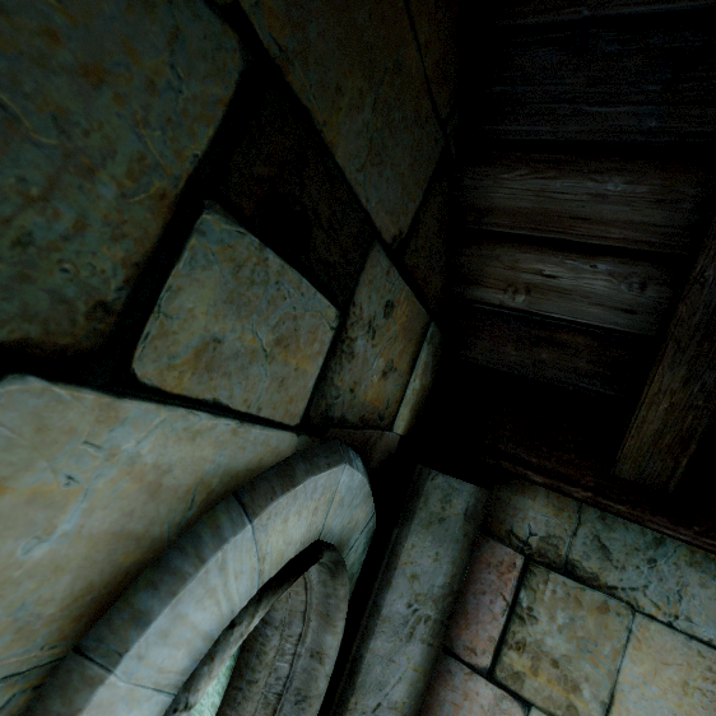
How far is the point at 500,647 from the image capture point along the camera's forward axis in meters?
1.48

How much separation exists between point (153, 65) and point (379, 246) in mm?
655

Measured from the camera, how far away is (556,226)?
1.27 m

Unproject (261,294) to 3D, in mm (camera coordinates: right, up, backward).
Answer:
(-177, 118, -762)

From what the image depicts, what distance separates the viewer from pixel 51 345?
0.49m

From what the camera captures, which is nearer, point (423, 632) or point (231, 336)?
point (231, 336)

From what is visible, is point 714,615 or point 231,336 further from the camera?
point 714,615

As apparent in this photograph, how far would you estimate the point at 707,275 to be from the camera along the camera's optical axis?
1025 millimetres

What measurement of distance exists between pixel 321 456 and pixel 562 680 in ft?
3.92

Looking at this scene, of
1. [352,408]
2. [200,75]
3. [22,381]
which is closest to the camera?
[22,381]

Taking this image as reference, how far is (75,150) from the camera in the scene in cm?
46

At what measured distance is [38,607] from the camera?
1.87ft

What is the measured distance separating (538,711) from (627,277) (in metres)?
1.48

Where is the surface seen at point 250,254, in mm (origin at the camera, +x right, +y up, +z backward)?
(-186, 181, -711)

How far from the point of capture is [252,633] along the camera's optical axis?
4.74 feet

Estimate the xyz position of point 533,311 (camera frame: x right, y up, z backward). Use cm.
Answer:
(64, 17, -145)

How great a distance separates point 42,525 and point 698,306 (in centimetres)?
147

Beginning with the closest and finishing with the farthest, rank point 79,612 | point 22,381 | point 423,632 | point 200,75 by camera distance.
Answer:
point 22,381 → point 200,75 → point 79,612 → point 423,632

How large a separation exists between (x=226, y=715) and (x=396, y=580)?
28.5 inches

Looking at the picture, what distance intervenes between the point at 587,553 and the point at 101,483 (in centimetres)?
156

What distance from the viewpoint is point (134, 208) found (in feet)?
1.73

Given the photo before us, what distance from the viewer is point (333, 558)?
3.81 feet

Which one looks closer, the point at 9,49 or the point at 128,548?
the point at 9,49
